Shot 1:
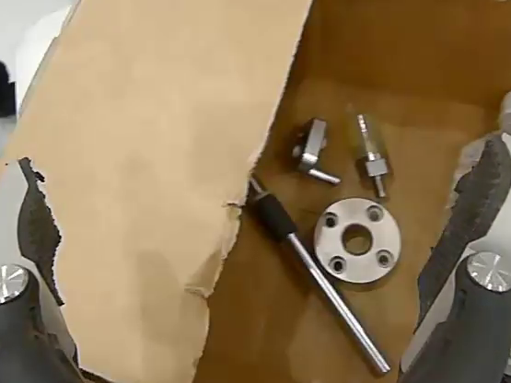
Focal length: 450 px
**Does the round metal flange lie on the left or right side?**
right

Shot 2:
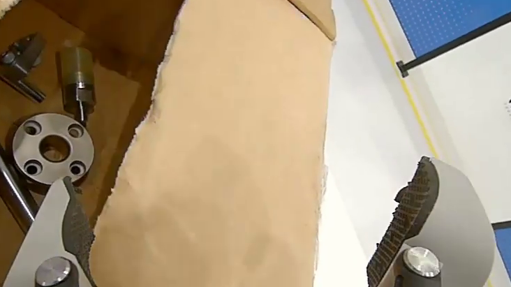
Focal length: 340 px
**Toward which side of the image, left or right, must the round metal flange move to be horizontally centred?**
right

